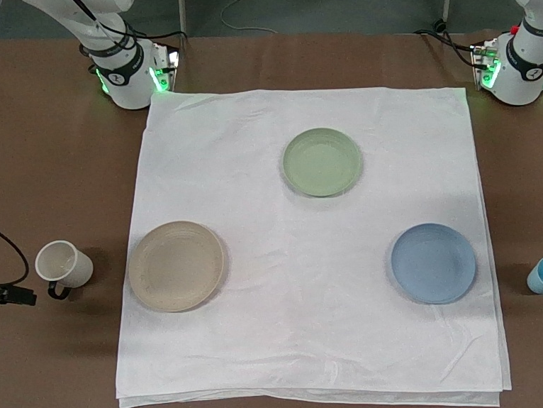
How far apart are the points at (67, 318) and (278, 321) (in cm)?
49.6
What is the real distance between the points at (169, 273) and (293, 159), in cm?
42.2
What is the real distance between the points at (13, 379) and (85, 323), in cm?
18.8
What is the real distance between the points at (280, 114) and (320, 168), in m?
0.199
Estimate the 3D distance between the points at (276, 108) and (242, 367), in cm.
69.0
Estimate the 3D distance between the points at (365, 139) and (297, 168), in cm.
19.9
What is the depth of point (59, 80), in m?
1.337
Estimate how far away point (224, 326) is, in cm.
106.8
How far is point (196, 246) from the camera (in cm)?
113.9
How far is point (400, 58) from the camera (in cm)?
133.8
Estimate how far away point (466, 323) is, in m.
1.054
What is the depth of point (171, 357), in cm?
104.7
